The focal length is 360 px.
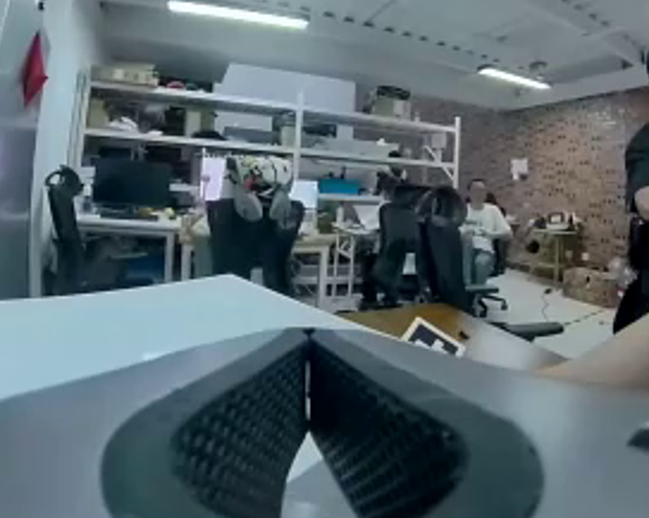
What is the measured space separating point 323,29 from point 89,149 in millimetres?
2633

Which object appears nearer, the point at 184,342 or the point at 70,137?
the point at 184,342

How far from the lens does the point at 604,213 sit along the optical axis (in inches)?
148.55

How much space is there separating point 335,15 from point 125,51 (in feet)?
7.630

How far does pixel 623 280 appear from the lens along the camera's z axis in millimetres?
3186

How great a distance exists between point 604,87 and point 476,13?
2.080 m

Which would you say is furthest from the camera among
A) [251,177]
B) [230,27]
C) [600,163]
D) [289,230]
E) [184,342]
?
[600,163]

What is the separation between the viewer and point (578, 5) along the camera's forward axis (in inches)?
92.44

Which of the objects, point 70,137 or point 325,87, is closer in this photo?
point 70,137

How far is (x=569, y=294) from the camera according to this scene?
148.24 inches

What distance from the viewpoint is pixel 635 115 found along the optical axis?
3.233 meters

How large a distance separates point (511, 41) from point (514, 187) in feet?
6.785

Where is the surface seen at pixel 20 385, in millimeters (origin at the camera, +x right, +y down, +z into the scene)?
(-185, 91, 189)

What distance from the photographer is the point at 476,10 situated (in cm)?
273.7

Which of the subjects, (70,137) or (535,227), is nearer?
(70,137)

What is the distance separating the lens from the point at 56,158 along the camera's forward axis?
2.181 m

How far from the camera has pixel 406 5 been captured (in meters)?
2.793

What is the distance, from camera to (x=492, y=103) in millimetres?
4441

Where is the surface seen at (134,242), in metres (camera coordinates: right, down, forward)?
(-1.793, -0.092, 3.210)

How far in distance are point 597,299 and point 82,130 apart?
5.198 m

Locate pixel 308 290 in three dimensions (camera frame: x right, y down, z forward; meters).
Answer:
(-0.134, 0.278, 3.256)

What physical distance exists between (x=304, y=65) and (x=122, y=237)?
2558 millimetres

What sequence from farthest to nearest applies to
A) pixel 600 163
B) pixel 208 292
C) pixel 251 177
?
1. pixel 600 163
2. pixel 251 177
3. pixel 208 292
